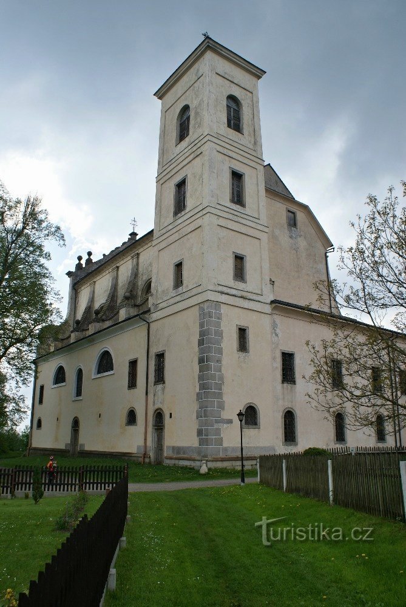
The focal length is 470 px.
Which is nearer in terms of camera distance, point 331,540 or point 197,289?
point 331,540

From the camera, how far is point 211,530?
9.91 metres

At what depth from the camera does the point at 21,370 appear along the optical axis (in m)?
26.3

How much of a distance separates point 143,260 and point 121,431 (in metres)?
12.2

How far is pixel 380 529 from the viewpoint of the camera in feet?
28.3

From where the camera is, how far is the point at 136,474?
20.1 metres

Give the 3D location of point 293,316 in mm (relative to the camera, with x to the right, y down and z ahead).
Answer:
(4949, 714, 25828)

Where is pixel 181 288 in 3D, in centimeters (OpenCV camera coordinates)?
(-114, -80, 2455)

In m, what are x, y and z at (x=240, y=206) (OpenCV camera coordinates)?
(2.05, -5.30, 25.67)

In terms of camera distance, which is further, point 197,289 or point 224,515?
point 197,289

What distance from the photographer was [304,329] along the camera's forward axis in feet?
85.7

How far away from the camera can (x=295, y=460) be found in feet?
44.2

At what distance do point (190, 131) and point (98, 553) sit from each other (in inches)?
993

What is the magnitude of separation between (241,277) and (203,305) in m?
3.21

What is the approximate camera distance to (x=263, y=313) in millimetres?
24359

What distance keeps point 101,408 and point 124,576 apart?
24.1 meters

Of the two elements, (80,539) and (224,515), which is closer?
(80,539)

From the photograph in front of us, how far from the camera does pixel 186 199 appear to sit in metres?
26.0

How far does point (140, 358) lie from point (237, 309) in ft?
22.5

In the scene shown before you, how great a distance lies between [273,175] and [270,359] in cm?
1418

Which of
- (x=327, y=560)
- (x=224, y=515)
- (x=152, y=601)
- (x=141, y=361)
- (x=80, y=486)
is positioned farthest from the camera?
(x=141, y=361)

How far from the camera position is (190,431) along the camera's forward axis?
21453 millimetres

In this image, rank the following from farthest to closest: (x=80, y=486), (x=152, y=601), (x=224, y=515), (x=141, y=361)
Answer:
(x=141, y=361) > (x=80, y=486) > (x=224, y=515) > (x=152, y=601)
